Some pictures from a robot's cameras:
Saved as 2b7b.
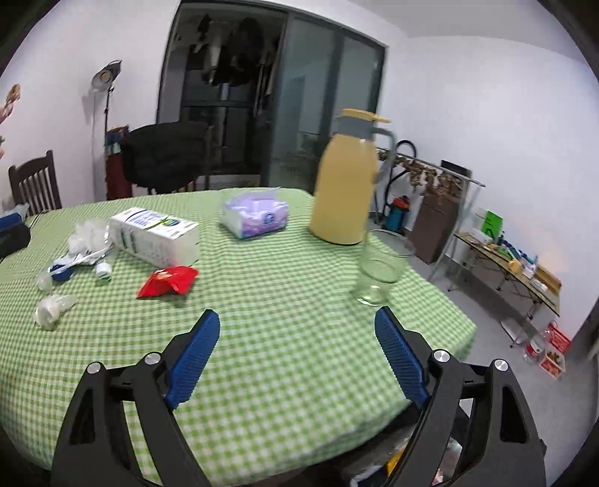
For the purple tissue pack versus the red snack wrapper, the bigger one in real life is the purple tissue pack.
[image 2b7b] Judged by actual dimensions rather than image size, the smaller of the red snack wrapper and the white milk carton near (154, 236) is the red snack wrapper.
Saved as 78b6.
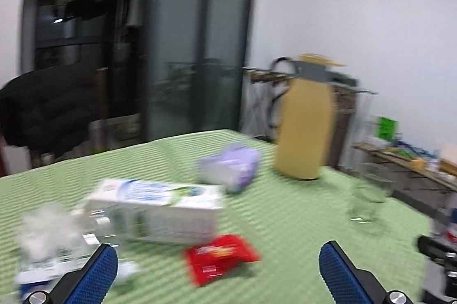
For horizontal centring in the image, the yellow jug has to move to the left.
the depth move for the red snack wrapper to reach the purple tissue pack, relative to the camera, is farther
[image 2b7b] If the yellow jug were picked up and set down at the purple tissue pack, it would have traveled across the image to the left.
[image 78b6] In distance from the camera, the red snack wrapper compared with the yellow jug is closer.
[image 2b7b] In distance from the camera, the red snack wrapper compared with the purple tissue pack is closer.
